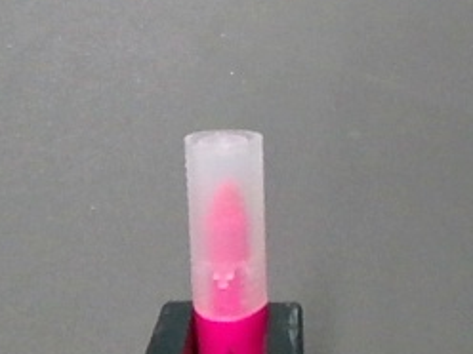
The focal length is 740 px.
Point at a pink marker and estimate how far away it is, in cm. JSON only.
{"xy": [222, 158], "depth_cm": 13.6}
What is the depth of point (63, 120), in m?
0.351
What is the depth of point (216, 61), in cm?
39.7
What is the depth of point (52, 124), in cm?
34.8
